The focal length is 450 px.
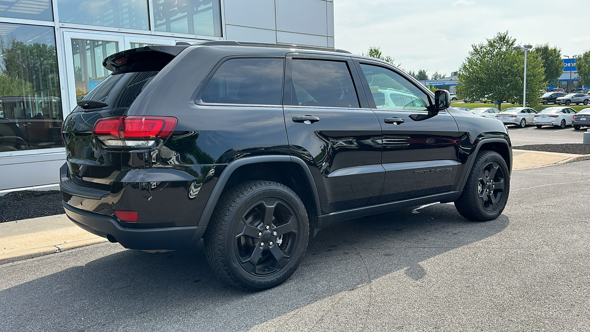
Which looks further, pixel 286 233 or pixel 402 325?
pixel 286 233

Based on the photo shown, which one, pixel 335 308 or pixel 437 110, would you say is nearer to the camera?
pixel 335 308

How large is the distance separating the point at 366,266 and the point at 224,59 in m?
2.11

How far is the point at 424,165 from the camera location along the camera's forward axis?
4.46 m

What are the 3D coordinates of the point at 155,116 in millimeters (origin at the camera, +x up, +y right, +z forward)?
(325, -911, 2939)

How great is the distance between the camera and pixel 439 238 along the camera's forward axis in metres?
4.71

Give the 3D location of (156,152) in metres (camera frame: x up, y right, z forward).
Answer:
(0.08, -0.89, 2.89)

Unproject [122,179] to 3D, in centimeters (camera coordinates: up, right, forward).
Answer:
(-9, -111, 288)

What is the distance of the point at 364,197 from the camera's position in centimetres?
405

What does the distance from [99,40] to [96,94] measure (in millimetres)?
5715

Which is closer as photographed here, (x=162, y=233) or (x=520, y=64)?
(x=162, y=233)

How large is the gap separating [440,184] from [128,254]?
3268mm

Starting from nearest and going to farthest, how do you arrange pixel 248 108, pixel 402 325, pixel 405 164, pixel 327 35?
pixel 402 325, pixel 248 108, pixel 405 164, pixel 327 35

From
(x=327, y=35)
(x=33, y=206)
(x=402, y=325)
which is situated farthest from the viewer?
(x=327, y=35)

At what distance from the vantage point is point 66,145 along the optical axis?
361cm

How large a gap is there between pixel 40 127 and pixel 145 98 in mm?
6105

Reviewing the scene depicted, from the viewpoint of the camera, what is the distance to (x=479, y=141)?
5.01 meters

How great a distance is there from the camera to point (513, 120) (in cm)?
3209

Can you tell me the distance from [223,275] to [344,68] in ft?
7.04

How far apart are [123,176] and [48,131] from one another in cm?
620

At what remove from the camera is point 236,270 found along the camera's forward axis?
322cm

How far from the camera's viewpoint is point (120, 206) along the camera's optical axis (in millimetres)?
2922

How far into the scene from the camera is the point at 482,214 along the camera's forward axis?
521cm
